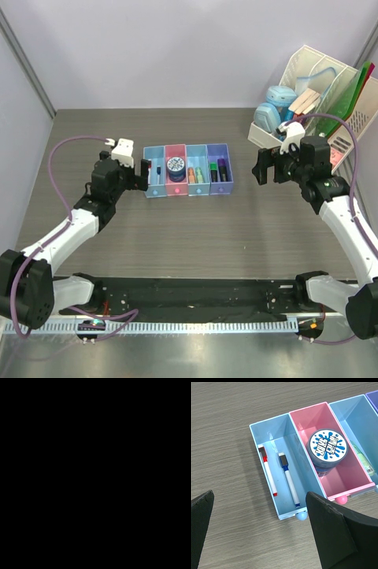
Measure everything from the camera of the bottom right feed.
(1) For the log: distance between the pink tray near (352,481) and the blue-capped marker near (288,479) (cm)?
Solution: around 11.1 cm
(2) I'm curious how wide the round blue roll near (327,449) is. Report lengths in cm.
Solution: around 6.5 cm
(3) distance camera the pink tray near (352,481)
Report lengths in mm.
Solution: around 268 mm
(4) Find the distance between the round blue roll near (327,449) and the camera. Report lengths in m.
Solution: around 0.244 m
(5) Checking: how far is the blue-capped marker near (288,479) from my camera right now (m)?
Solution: around 0.294 m
